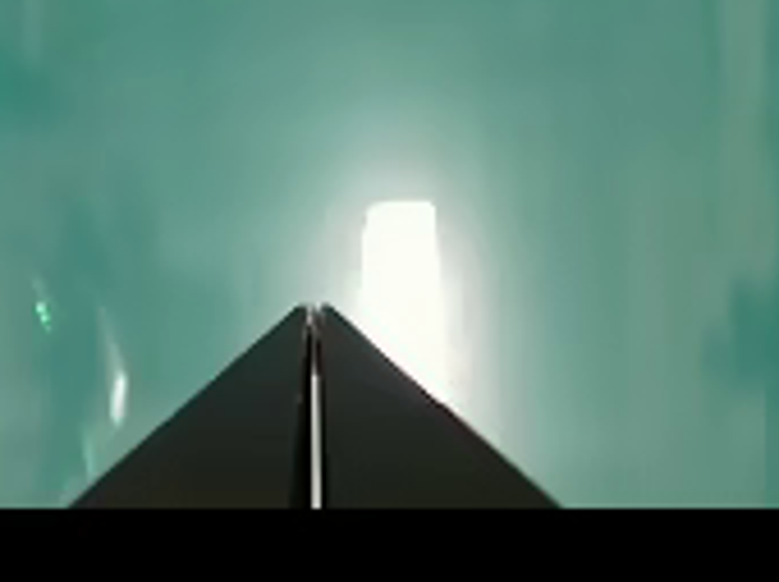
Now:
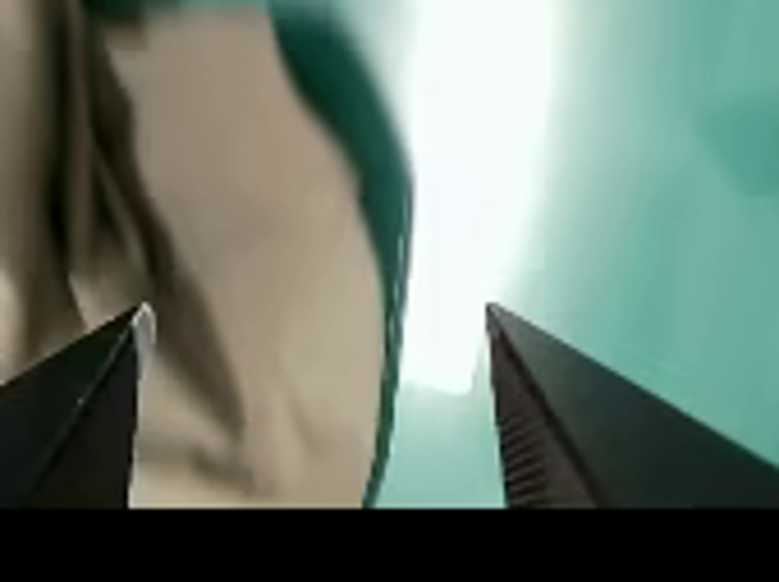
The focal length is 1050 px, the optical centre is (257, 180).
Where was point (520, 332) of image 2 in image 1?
on the gripper
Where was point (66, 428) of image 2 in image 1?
on the gripper
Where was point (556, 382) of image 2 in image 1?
on the gripper
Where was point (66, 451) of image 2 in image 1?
on the gripper
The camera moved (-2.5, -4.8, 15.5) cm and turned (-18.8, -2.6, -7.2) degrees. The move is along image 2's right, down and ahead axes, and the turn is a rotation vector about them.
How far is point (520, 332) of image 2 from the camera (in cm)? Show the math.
Same point in image 1: it moves with the camera, so can't triangulate
Estimated depth: about 15.3 cm
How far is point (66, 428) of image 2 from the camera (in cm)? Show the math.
Same point in image 1: it moves with the camera, so can't triangulate
Estimated depth: about 12.9 cm
